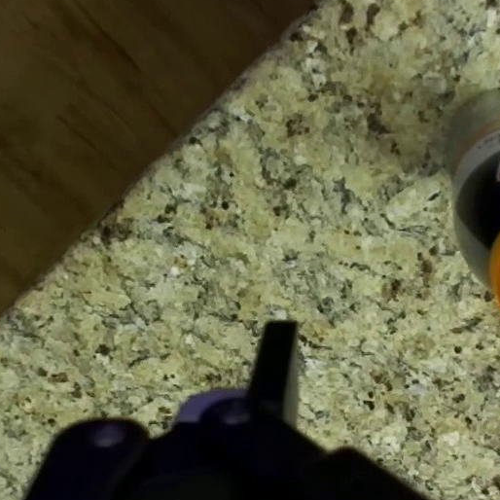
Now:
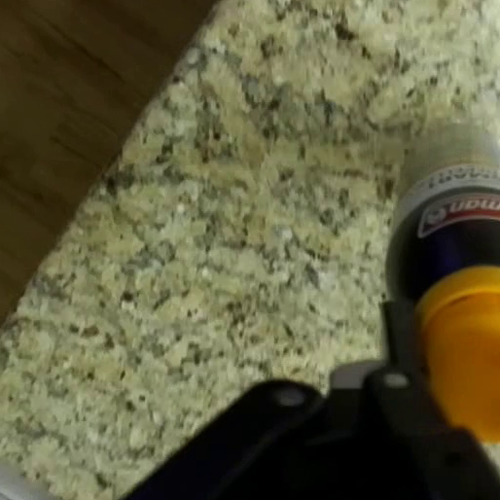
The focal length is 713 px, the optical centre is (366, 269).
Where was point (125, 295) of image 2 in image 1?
[102, 347]
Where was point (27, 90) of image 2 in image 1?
[42, 66]
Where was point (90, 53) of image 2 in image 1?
[112, 39]
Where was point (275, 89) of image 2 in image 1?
[294, 169]
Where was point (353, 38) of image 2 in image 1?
[384, 133]
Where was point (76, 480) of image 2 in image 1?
out of view
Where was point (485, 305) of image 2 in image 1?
moved
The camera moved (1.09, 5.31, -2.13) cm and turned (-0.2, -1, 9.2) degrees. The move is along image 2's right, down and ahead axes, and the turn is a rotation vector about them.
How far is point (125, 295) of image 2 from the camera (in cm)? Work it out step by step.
Match in image 1: (102, 347)
Lens distortion: small
Corrected for the turn = (102, 347) rotated by (0.2, 1, -9.2) degrees = (132, 384)
Disparity in y = 384 - 295 = 89 px
Pixels from centre = 384 - 269 = 115 px
Depth = (focal length * move down - pixels from centre * move ahead) / disparity = (713 * 5.31 - 115 * (-2.13)) / 89 = (3786.03 - (-244.95)) / 89 = 4030.98 / 89 = 45.3 cm
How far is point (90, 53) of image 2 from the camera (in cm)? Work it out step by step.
Match in image 1: (112, 39)
Lens distortion: small
Corrected for the turn = (112, 39) rotated by (0.2, 1, -9.2) degrees = (92, 80)
Disparity in y = 80 - 53 = 27 px
Pixels from centre = 80 - 269 = -189 px
Depth = (focal length * move down - pixels from centre * move ahead) / disparity = (713 * 5.31 - (-189) * (-2.13)) / 27 = (3786.03 - 402.57) / 27 = 3383.46 / 27 = 125.3 cm
